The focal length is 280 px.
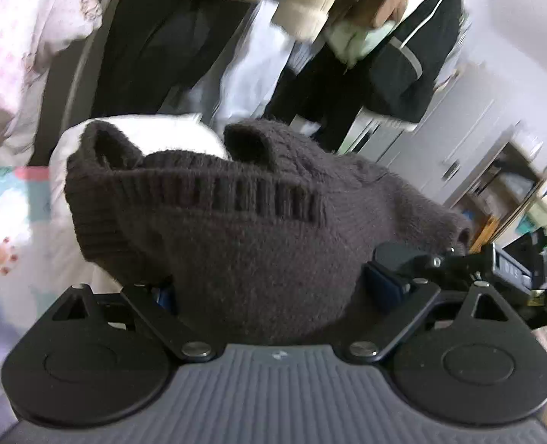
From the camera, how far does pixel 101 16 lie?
1.199ft

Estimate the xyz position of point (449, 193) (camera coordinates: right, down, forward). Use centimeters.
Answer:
(151.7, -22.5, 213.4)

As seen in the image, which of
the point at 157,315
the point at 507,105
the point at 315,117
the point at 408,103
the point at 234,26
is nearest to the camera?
the point at 157,315

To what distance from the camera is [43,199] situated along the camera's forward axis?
282 millimetres

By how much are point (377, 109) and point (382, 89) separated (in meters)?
0.12

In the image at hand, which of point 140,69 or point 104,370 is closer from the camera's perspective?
point 104,370

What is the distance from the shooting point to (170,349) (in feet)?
0.21

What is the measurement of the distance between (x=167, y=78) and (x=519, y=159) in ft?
8.36

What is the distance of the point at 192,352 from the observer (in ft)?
0.20

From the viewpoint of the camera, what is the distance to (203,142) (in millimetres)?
374

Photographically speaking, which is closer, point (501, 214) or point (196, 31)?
point (196, 31)

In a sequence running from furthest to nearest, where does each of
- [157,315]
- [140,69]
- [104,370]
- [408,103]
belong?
[408,103], [140,69], [157,315], [104,370]

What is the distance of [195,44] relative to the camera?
511mm

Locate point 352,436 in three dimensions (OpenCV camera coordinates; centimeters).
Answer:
(1.4, 3.8, 3.9)

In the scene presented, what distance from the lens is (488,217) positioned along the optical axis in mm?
1557

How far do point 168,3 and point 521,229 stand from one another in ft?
8.45

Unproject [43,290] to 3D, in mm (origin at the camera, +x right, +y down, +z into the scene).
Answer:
(-237, 75, 219)

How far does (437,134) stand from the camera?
2.14 metres

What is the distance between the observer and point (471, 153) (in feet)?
6.35

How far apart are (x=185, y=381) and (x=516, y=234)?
2.56 m

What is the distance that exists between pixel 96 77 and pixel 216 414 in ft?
2.16

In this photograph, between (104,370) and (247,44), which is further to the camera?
(247,44)

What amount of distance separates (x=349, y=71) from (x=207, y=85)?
19.28 inches
